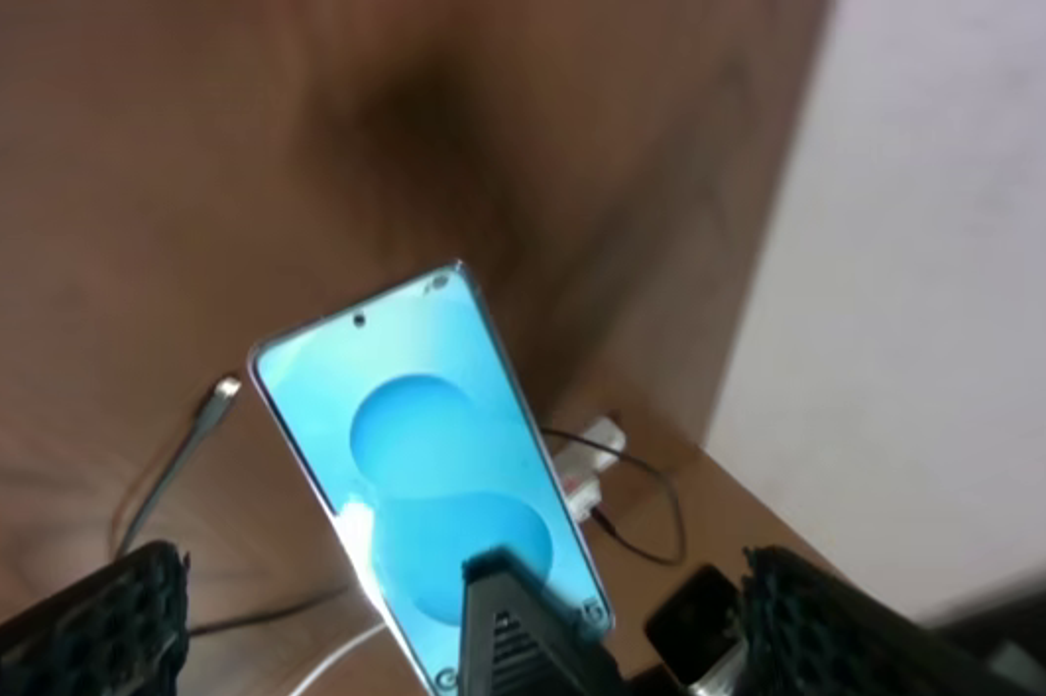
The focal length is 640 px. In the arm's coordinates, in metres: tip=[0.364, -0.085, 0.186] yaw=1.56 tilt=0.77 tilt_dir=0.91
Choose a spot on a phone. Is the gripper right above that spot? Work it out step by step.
Phone: pixel (386, 382)
Where the gripper would land: (68, 66)
Offset right in the image ≈ 0.030 m
Offset up in the image ≈ -0.053 m
Image right, in the arm's axes = (cos(yaw), sin(yaw)) = (cos(1.56), sin(1.56)) = (0.011, 1.000)
Image up, in the arm's axes = (-sin(yaw), cos(yaw)) = (-1.000, 0.011)
Move = offset right · image right + offset up · image up = 0.030 · (0.011, 1.000) + (-0.053) · (-1.000, 0.011) = (0.053, 0.029) m
New position = tip + move = (0.364, -0.085) + (0.053, 0.029) = (0.417, -0.056) m
Distance to move = √(0.053² + 0.029²) = 0.060 m
Lined up (within 0.02 m)? 0.060 ≥ 0.02, so no
